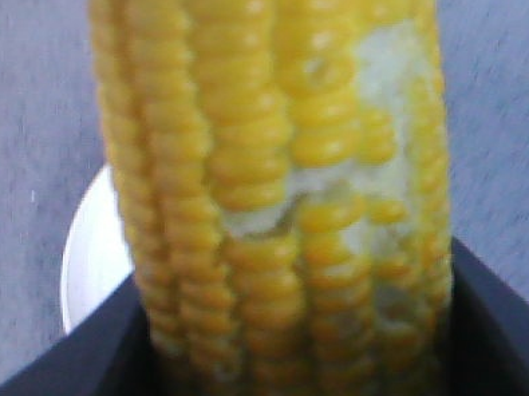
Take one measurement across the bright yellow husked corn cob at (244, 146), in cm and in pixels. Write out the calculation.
Physical size ≈ 4.5 cm
Edges: (108, 158), (443, 130)
Size in pixels = √((443 − 108)² + (158 − 130)²) = 336 px
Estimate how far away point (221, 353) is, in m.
0.09
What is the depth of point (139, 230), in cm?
8.8
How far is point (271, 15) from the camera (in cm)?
7.7
